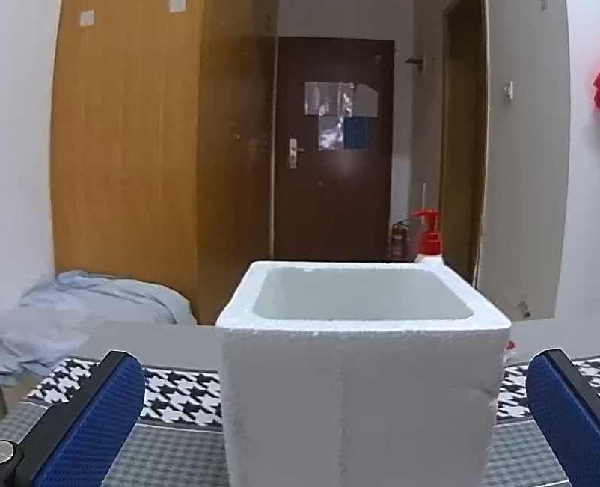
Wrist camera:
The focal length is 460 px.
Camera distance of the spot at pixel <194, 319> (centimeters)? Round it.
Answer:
159 cm
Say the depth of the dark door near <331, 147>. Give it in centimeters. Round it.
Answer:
398 cm
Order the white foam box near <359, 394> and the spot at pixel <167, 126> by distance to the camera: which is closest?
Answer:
the white foam box near <359, 394>
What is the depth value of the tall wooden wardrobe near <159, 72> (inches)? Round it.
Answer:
58 in
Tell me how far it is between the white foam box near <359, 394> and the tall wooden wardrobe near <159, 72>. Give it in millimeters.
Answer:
1472 mm
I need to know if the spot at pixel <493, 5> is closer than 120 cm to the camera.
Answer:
no
